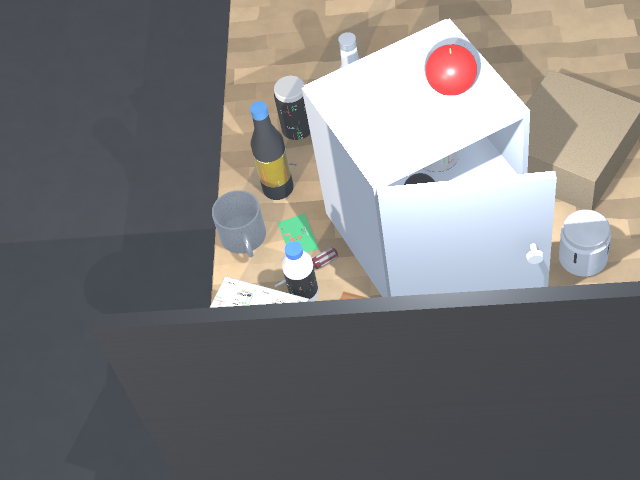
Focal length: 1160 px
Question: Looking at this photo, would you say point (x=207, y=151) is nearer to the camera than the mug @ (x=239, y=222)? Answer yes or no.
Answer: no

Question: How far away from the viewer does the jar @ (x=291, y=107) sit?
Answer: 2.18 metres

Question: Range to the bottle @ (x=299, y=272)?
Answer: 1.97 metres

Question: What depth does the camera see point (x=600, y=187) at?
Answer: 2.06 metres

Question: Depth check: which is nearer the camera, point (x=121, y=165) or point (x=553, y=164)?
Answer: point (x=553, y=164)

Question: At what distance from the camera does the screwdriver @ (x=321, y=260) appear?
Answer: 2.07 metres

